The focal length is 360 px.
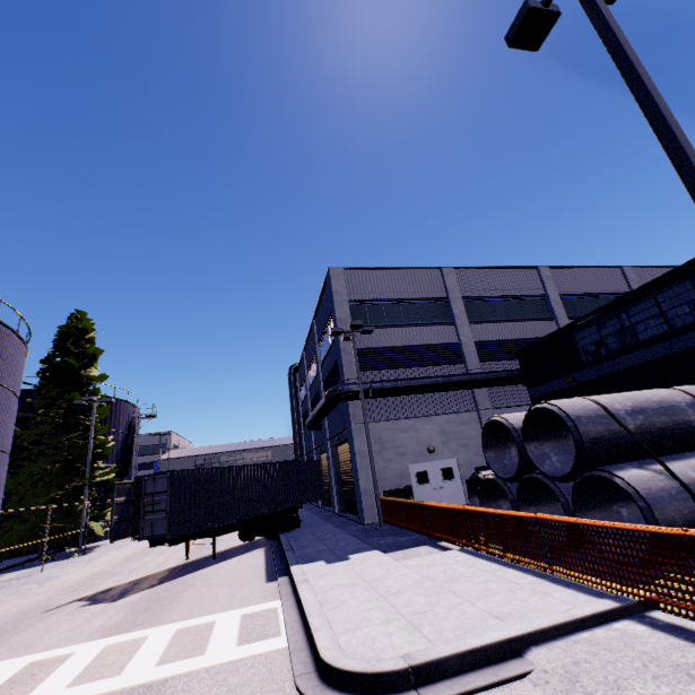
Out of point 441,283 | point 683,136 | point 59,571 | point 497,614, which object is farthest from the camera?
point 441,283

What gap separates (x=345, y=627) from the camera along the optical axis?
6.34 m

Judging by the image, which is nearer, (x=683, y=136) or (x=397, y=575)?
(x=683, y=136)

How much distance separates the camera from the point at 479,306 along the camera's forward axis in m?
25.2

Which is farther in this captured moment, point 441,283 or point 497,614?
point 441,283

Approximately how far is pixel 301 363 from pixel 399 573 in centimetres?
3333

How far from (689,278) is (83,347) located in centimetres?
3688

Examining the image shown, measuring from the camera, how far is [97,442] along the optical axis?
25.9 meters

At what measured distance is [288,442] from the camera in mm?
66111

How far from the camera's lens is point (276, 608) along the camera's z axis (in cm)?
860

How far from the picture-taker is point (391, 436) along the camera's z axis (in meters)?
20.5

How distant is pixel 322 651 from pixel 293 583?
5119 millimetres

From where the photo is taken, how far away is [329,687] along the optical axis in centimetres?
500

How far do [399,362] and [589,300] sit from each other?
54.9 ft

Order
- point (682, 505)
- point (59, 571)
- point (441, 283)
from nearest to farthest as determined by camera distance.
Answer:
point (682, 505) < point (59, 571) < point (441, 283)

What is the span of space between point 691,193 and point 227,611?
11750 millimetres

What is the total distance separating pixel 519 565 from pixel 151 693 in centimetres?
747

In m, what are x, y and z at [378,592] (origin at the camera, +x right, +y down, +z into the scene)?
(0.66, 5.28, 7.88)

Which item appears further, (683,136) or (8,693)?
(8,693)

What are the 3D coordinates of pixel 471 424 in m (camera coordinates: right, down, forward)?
(7.45, 4.60, 21.86)

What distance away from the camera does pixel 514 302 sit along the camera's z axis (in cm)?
2602

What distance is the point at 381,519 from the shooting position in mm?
16969

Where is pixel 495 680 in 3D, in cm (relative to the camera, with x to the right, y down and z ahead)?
(188, 423, 467)
